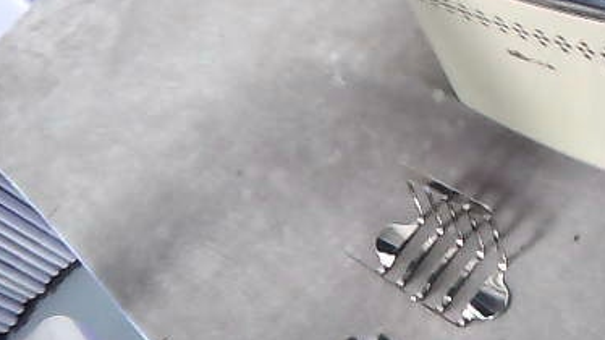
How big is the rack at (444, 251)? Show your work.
Real size ≈ 8.6 cm
Edge pixels: (422, 305), (483, 203)
Apparent size = √((483 − 422)² + (305 − 203)²) = 119 px
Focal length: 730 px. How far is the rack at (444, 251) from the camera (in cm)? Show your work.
Depth = focal length × real size / apparent size = 730 × 8.6 / 119 = 52.8 cm
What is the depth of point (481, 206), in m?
0.52
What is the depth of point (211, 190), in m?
0.64
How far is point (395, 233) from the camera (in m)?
0.54
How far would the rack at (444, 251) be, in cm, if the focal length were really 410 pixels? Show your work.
Depth = focal length × real size / apparent size = 410 × 8.6 / 119 = 29.6 cm
